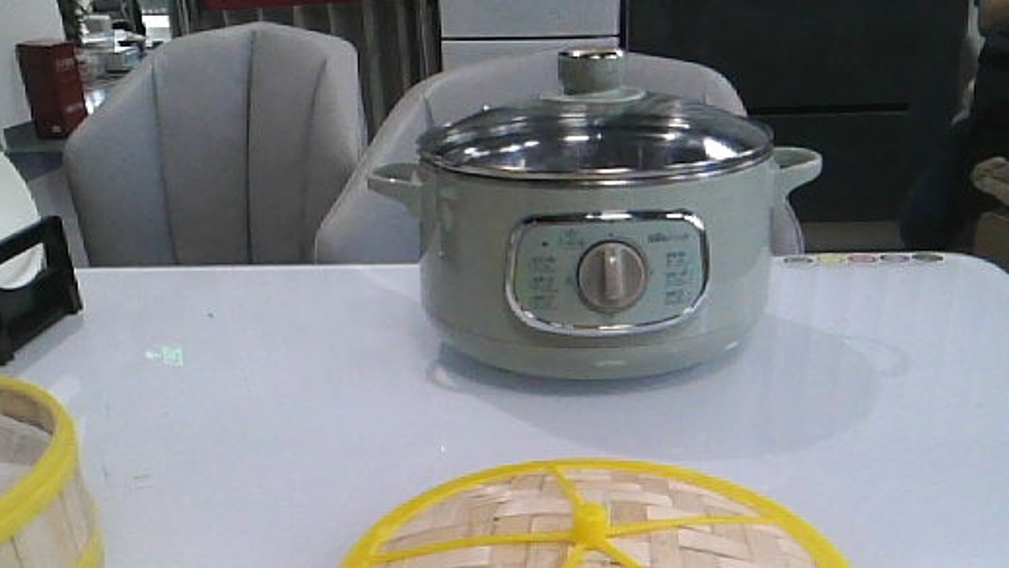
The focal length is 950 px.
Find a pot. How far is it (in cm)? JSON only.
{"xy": [593, 214], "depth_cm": 55.1}
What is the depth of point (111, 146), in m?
1.457
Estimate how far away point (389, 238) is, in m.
0.971
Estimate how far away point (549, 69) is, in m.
1.027
